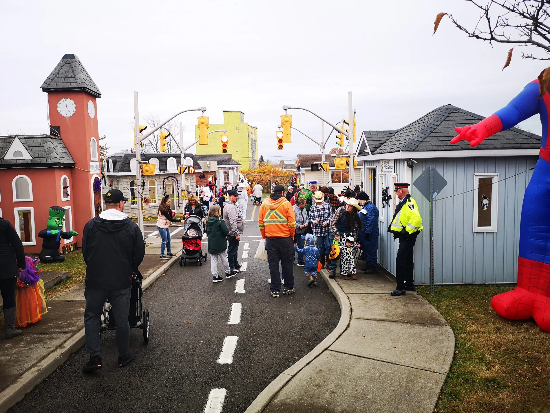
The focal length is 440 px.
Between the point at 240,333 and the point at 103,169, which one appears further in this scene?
the point at 103,169

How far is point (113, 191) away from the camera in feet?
17.6

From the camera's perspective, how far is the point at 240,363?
547 centimetres

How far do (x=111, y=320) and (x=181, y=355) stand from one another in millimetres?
1068

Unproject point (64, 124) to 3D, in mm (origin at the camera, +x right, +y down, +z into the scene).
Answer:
(-6858, -2658, 14188)

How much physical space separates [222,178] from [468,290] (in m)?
39.2

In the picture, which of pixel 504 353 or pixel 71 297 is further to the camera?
pixel 71 297

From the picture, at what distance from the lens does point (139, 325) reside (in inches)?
237

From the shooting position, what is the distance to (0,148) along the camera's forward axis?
13.2 m

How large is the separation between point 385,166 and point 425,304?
11.9 feet

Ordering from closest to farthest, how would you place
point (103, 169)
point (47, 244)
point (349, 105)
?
point (47, 244), point (349, 105), point (103, 169)

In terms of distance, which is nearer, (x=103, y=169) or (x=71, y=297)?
(x=71, y=297)

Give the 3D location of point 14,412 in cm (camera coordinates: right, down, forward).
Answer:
(-263, 208, 439)

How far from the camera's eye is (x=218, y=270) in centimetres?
1118

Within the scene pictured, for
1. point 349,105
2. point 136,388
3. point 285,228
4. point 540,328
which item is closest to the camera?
point 136,388

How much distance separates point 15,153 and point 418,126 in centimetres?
1159

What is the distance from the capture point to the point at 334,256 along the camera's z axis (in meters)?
9.36

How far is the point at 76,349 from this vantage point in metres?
5.98

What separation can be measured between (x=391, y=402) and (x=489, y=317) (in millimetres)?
3193

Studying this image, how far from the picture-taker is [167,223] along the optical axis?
41.0 feet

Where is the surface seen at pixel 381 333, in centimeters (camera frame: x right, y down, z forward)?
(149, 179, 611)

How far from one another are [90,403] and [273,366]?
6.84 feet

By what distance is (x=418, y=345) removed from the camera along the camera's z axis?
5.64m
